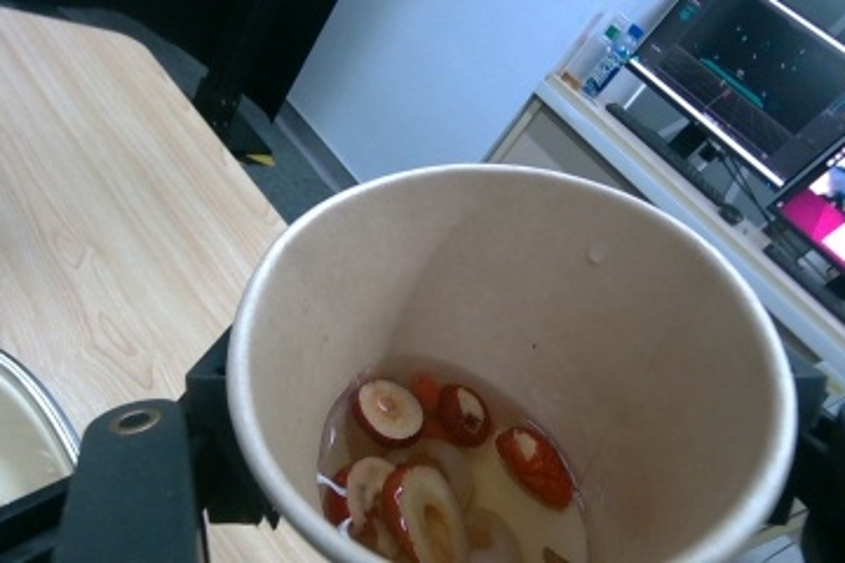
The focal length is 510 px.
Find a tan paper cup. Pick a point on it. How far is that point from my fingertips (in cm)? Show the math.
Where the fingertips would meet: pixel (475, 311), depth ≈ 11.2 cm
Tan paper cup: pixel (503, 270), depth ≈ 11.3 cm
Ahead = object depth - fingertip depth = 11.3 - 11.2 = 0.1 cm
Right of the fingertips ≈ 0.6 cm
Down from the fingertips ≈ -0.9 cm
Distance = √(ahead² + right² + down²) = √(0.1² + 0.6² + (-0.9)²) = 1.1 cm
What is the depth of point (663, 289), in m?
0.090
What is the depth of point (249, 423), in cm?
6.3
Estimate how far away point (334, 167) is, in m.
1.722
